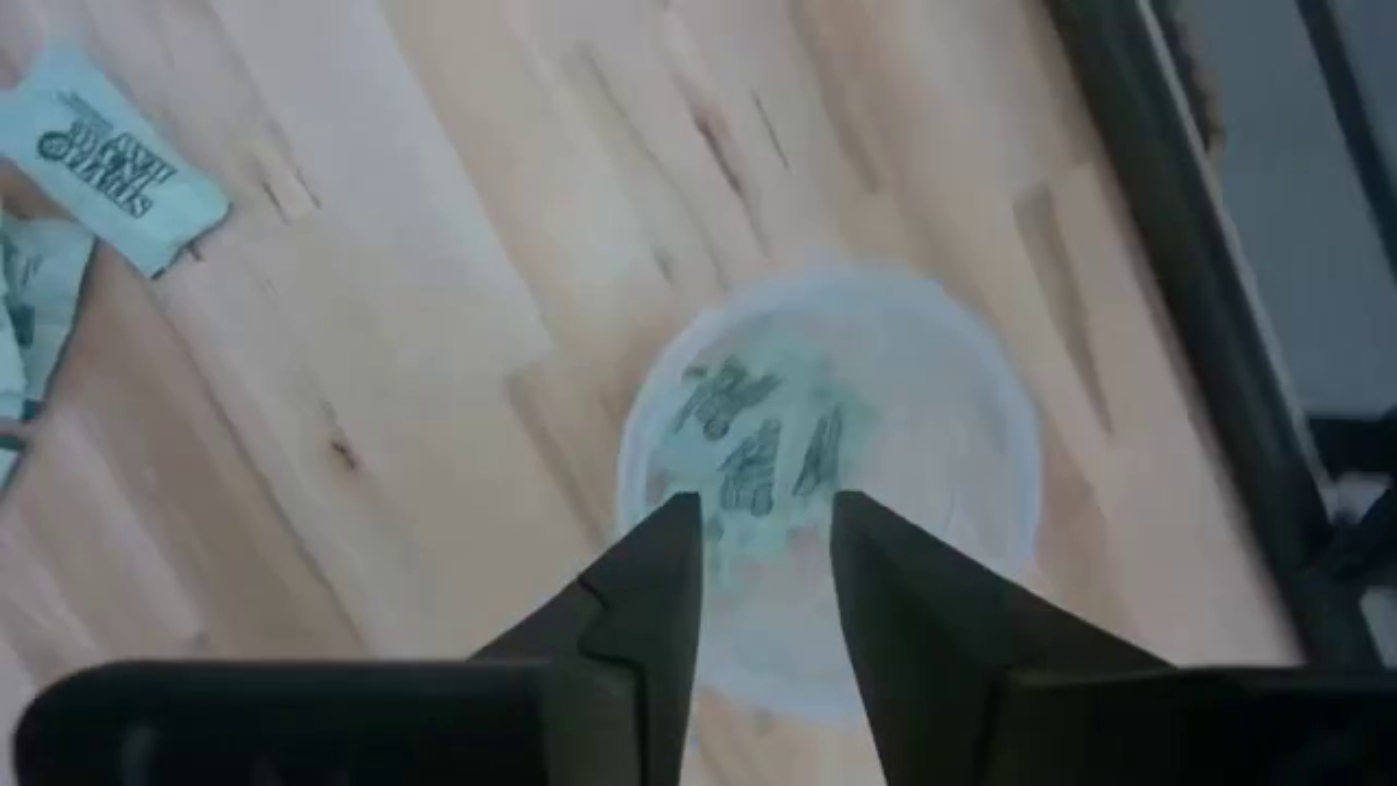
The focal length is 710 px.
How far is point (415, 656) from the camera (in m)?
0.23
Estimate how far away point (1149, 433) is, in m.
0.29
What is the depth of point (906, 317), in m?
0.18
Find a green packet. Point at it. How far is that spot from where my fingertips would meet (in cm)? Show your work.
Where the fingertips would meet: at (768, 517), depth ≈ 10.9 cm
Green packet: at (79, 140), depth ≈ 20.3 cm
Ahead = object depth - fingertip depth = 20.3 - 10.9 = 9.4 cm
Right of the fingertips ≈ -19.0 cm
Down from the fingertips ≈ -9.2 cm
Distance = √(ahead² + right² + down²) = √(9.4² + (-19.0)² + (-9.2)²) = 23.1 cm
